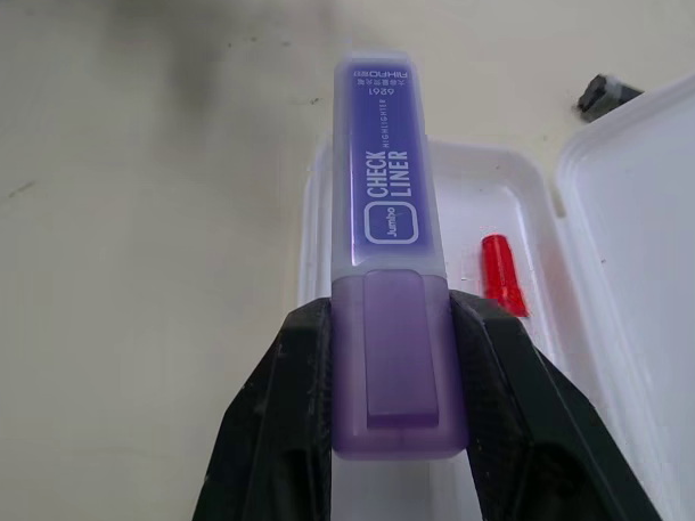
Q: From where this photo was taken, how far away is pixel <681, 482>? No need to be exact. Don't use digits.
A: Four inches.
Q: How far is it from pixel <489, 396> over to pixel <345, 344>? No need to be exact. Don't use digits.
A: One inch.
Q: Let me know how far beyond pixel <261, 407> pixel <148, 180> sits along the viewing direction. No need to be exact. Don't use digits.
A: Four inches.
